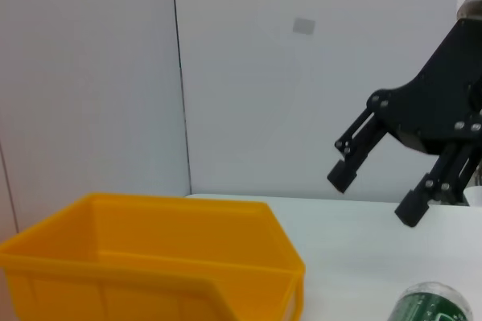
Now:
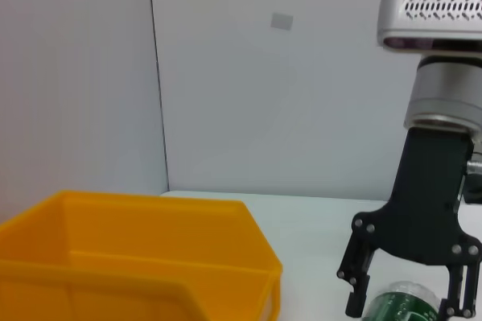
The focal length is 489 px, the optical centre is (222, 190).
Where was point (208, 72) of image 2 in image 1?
[231, 76]
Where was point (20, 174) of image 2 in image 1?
[51, 175]
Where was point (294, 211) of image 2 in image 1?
[317, 213]
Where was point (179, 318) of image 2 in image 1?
[206, 313]
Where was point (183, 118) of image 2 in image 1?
[207, 122]
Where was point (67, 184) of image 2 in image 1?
[95, 186]
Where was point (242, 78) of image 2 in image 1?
[265, 82]
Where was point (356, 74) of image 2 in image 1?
[380, 76]
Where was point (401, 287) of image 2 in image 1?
[430, 288]
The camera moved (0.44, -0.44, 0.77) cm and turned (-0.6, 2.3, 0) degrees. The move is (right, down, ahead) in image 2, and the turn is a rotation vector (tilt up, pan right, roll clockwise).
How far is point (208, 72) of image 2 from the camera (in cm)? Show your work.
In image 1: (231, 76)
Lens distortion: small
With the camera's turn undone = (231, 76) rotated by (0.6, -2.3, 0) degrees = (211, 71)
Shift in x = 211 - 208 = 3 px, too small to triangulate
Depth ~ 76.2 cm
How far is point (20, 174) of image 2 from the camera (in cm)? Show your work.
In image 1: (51, 175)
Lens distortion: small
With the camera's turn undone = (51, 175) rotated by (0.6, -2.3, 0) degrees = (29, 170)
Shift in x = 29 - 20 = 9 px, too small to triangulate
Depth ~ 48.6 cm
